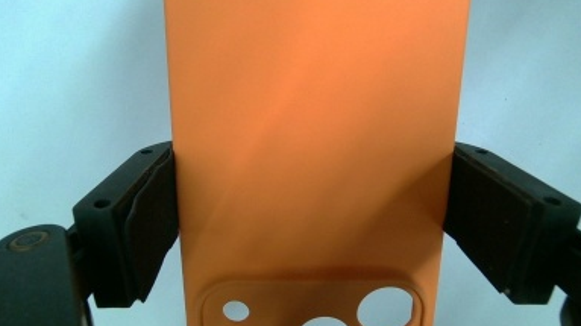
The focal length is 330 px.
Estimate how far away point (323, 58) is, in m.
0.076
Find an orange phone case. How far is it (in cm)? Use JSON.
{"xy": [314, 61], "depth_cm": 7.6}
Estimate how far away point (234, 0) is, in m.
0.073
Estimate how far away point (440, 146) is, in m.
0.081
